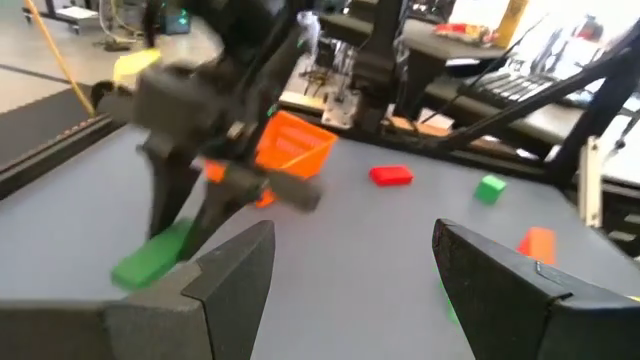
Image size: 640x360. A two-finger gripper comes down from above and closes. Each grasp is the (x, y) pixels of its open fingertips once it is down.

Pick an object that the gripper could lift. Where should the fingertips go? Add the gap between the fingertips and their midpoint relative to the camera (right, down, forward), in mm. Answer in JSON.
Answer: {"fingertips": [[378, 165], [405, 192]], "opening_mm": 72, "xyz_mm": [103, -7, 487]}

